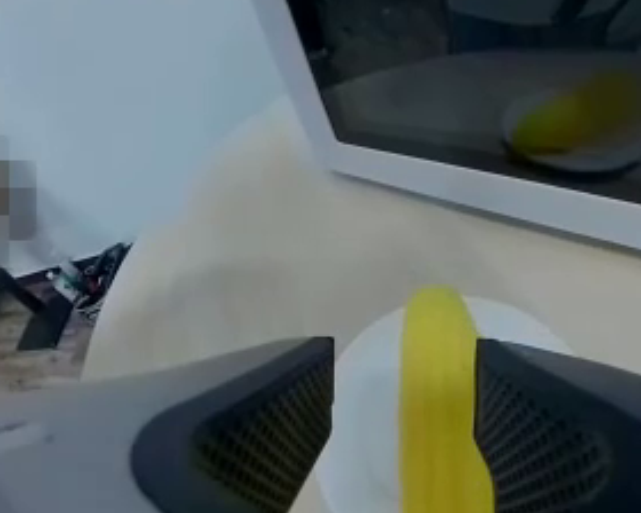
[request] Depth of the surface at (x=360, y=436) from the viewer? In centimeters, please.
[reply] 19.3 centimeters
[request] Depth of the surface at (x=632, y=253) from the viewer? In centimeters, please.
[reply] 18.3 centimeters
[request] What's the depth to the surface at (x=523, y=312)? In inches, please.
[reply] 7.4 inches
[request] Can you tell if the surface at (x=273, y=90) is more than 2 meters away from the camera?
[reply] nope
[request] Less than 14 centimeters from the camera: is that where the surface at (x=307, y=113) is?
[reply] nope
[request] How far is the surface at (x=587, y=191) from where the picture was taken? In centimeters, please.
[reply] 17.2 centimeters
